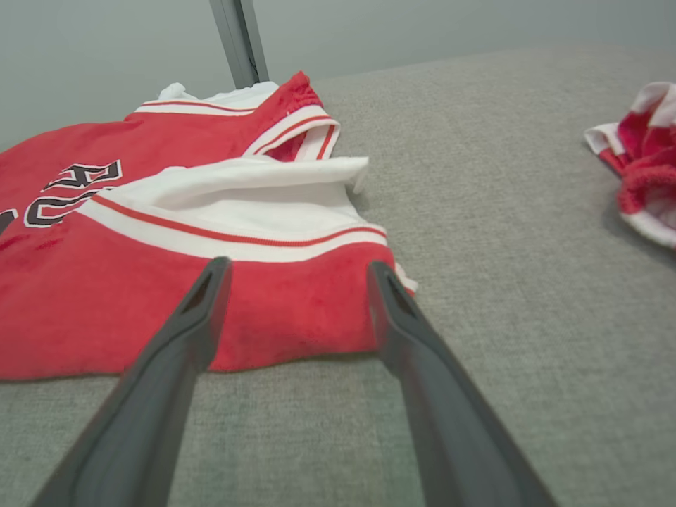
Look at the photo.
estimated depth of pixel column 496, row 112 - 23.2 cm
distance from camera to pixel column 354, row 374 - 12.1 cm
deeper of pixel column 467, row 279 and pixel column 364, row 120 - pixel column 364, row 120
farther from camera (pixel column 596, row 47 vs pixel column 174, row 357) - pixel column 596, row 47
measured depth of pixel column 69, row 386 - 12.2 cm
